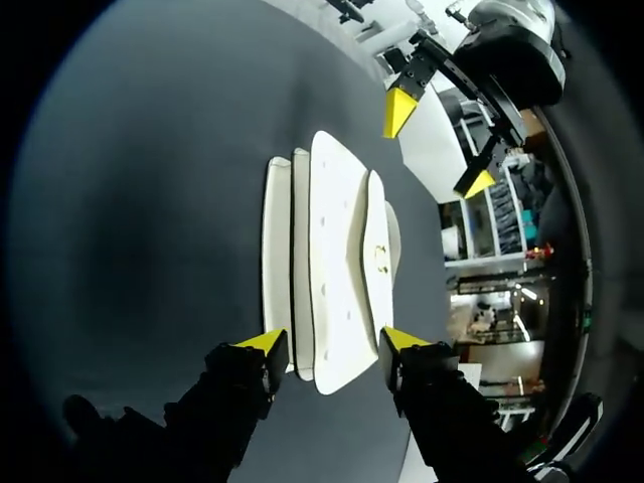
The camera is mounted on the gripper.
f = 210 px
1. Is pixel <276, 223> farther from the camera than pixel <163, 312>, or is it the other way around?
pixel <276, 223>
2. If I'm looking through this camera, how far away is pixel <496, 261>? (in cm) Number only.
182.8
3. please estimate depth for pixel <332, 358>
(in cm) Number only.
13.4
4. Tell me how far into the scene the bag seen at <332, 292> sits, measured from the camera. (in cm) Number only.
14.3
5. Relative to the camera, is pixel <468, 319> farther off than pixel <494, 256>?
yep
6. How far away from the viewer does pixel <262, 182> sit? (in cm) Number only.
17.5
